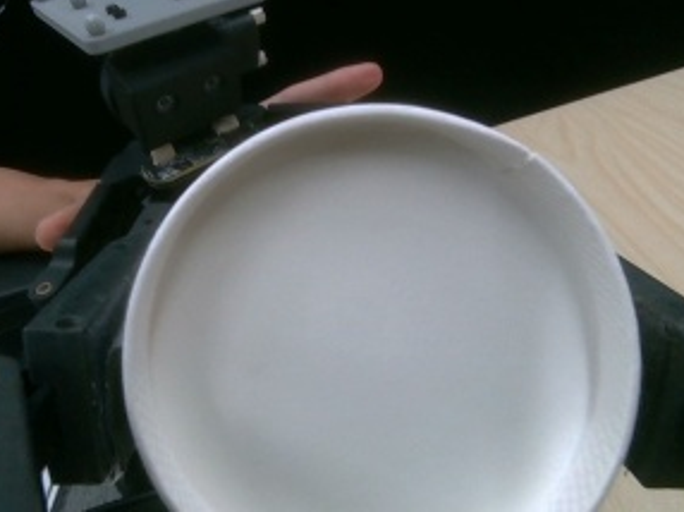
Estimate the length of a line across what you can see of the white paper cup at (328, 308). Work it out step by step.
True size ~ 6.7 cm
Endpoints: (130, 308), (632, 308)
Size in pixels = 632 - 130 = 502 px
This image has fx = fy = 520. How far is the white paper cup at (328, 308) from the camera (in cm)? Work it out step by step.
Distance from the camera = focal length * true size / size in pixels = 520 * 6.7 / 502 = 6.9 cm
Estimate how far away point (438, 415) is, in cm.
7.5
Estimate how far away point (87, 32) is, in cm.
15.4
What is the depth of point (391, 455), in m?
0.07
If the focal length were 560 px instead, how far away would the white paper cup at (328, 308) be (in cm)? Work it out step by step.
Distance from the camera = focal length * true size / size in pixels = 560 * 6.7 / 502 = 7.5 cm
